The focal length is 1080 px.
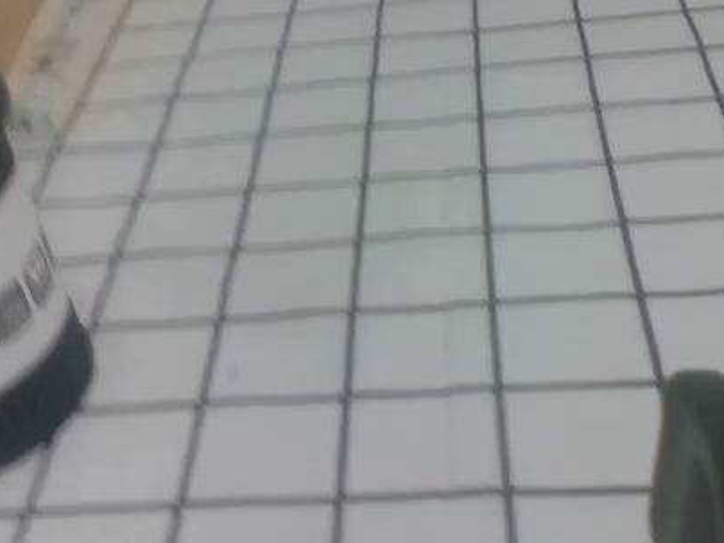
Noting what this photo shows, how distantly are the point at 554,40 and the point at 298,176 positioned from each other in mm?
149

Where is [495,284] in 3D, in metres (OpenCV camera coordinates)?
(0.046, 0.004, 0.377)

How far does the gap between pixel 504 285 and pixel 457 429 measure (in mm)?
67

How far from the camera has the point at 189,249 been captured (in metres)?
0.42

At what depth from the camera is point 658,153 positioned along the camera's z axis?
16.75 inches

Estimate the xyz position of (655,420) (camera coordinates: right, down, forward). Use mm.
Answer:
(85, 43, 321)

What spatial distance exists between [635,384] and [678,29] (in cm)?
22.9

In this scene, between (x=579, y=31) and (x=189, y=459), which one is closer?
(x=189, y=459)

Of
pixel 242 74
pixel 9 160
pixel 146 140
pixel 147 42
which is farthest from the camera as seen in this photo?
pixel 147 42

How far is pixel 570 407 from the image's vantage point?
329 mm

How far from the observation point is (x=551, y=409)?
12.97 inches

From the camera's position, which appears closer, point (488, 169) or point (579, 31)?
point (488, 169)

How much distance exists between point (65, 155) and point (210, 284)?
5.05 inches

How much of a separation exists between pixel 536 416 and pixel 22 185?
17.0cm

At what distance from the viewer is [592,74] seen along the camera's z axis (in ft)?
1.57

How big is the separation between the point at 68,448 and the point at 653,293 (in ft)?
0.65

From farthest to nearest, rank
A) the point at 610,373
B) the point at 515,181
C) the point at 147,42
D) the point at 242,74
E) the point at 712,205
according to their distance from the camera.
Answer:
the point at 147,42 > the point at 242,74 > the point at 515,181 > the point at 712,205 > the point at 610,373

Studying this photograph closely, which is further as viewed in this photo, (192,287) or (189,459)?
(192,287)

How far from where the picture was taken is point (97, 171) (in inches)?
18.49

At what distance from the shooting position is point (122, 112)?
1.662ft

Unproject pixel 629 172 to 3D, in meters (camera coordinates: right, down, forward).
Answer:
(0.102, -0.038, 0.418)

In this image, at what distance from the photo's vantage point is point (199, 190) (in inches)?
17.58

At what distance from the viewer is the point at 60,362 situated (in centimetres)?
34.7
